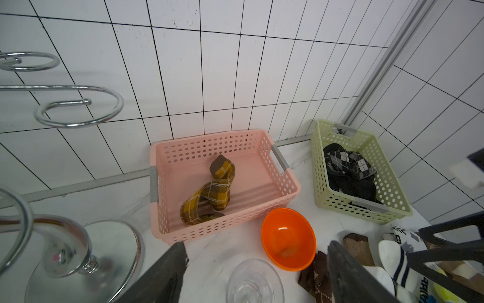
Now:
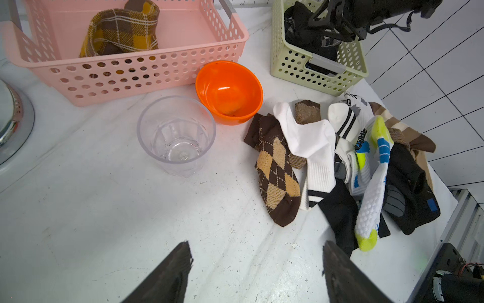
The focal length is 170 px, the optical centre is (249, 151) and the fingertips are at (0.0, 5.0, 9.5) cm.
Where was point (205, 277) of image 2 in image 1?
out of view
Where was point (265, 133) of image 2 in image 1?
[321, 282]
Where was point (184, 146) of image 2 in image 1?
[246, 289]
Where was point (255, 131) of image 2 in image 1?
[309, 273]
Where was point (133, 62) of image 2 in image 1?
[219, 223]
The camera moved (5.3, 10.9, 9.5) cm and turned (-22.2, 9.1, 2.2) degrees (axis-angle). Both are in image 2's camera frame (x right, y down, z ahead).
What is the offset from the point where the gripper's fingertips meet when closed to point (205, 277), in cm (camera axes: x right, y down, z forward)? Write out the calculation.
Match in image 1: out of view, so can't triangulate
Estimated depth ≈ 22.4 cm
Right of the camera ≈ -5.9 cm
Down from the camera ≈ 15.4 cm
Offset = (right, down, depth) - fingertips = (-5.9, 15.4, 22.4) - (0.0, 5.0, 9.5) = (-5.9, 10.4, 12.9) cm
Between the fingers? no
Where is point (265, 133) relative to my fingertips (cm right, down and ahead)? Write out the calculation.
Match in image 1: (321, 282)
Lens distortion: small, but non-square pixels can throw off triangulation
Estimated depth ≈ 29.1 cm
Right of the camera ≈ 2.6 cm
Down from the camera ≈ -2.9 cm
Offset = (right, down, depth) - fingertips = (2.6, -2.9, 29.1) - (0.0, 5.0, 9.5) = (2.6, -7.9, 19.6) cm
Between the fingers? no
